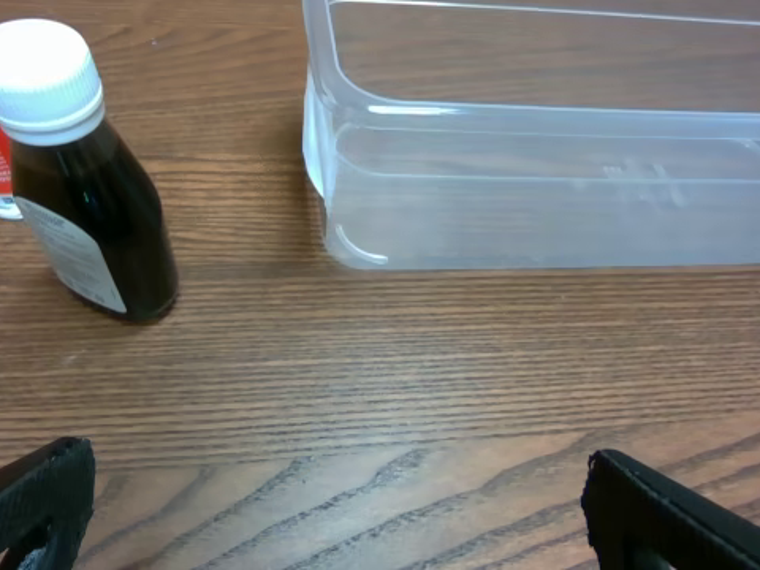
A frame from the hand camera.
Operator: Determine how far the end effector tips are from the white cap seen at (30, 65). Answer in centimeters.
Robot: 12.2
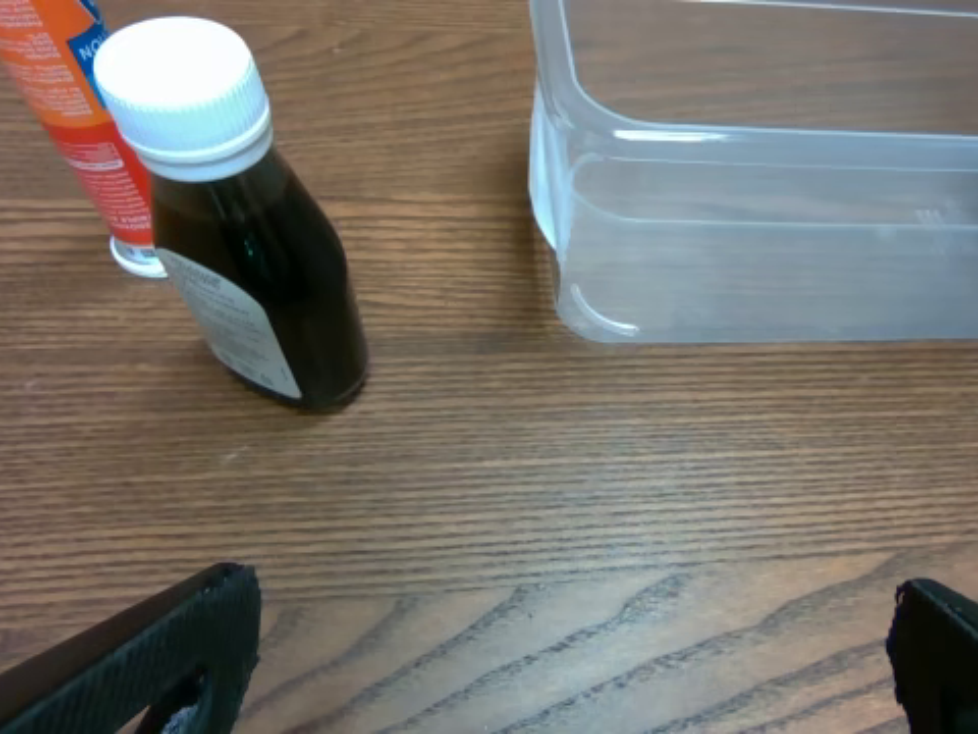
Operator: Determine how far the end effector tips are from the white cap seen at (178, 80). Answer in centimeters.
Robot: 12.2
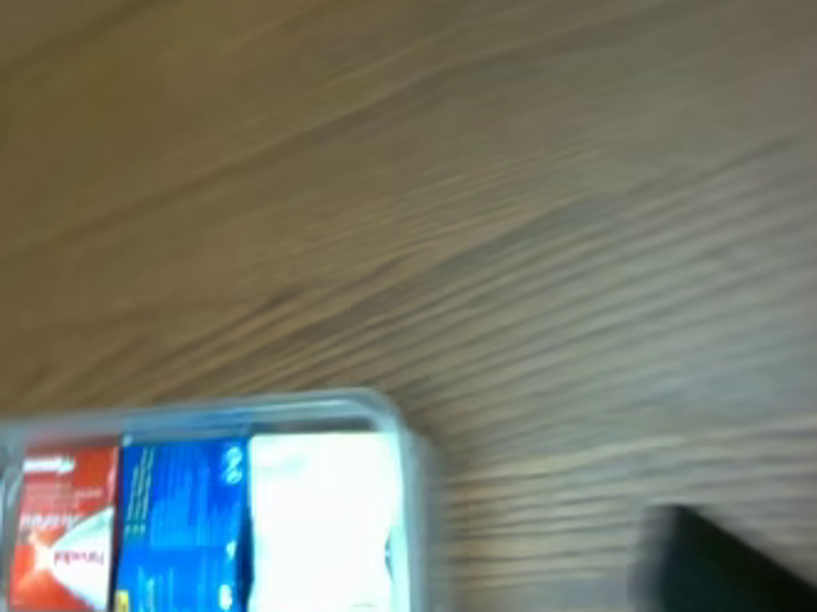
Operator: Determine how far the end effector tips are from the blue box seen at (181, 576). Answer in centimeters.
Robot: 34.0
